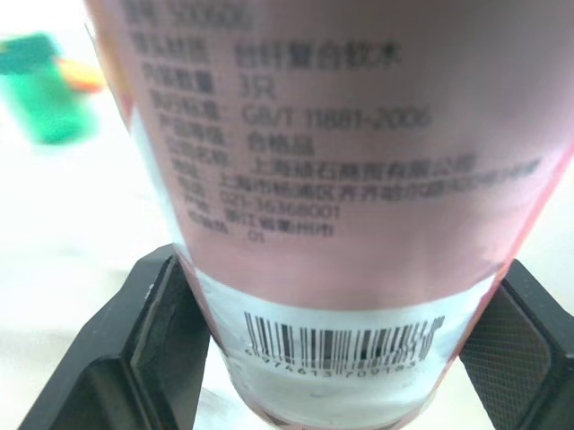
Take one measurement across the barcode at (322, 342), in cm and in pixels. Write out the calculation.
Physical size ≈ 3.0 cm
Edges: (251, 341), (431, 345)
Apparent size = √((431 − 251)² + (345 − 341)²) = 180 px
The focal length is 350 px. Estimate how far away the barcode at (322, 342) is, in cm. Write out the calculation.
Distance from the camera = focal length × physical size ÷ apparent size = 350 × 3.0 ÷ 180 = 5.8 cm
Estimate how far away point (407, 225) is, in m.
0.046
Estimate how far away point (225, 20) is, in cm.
3.4
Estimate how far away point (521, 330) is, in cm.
6.0
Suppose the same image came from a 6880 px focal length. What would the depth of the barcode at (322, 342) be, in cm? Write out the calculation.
Distance from the camera = focal length × physical size ÷ apparent size = 6880 × 3.0 ÷ 180 = 114.7 cm
